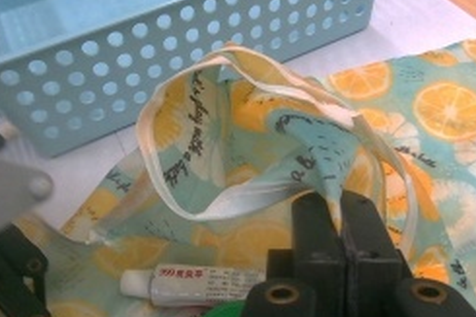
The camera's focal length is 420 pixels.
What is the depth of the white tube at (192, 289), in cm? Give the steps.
Real size ≈ 1.9 cm
Opposite edges: (192, 267), (192, 306)
Size in pixels = 306 - 267 = 39 px
Depth = focal length × real size / size in pixels = 420 × 1.9 / 39 = 20.5 cm
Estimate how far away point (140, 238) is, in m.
0.225
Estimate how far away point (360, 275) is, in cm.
7.7
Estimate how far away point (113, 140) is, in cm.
29.3
